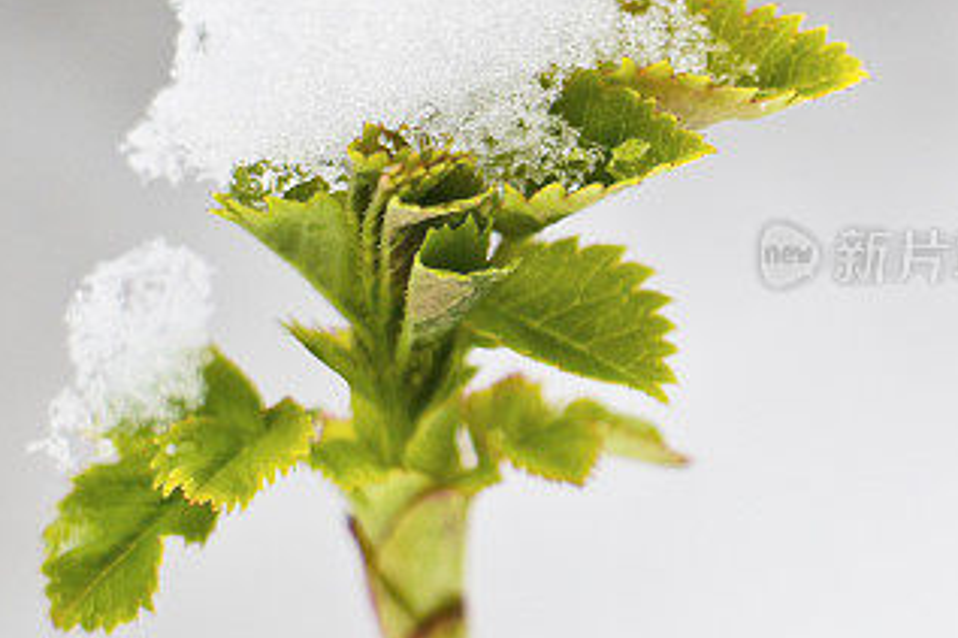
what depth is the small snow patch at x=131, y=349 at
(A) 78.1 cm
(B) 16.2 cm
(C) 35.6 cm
B
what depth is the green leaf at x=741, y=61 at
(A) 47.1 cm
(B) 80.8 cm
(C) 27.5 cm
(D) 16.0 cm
D
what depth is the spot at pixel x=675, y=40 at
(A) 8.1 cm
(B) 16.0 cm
B
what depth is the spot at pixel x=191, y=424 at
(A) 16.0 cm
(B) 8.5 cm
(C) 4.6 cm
A
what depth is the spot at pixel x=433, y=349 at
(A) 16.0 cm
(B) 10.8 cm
A
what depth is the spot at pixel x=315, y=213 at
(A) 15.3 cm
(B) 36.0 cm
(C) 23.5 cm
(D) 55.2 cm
A
